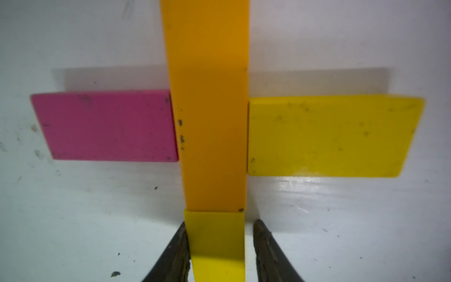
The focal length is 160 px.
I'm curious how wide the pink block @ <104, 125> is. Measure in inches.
1.2 inches
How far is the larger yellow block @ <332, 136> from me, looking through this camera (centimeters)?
6.1 centimeters
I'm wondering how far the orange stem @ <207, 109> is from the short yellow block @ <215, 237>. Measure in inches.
2.4 inches
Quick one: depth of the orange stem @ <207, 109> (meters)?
0.061 meters
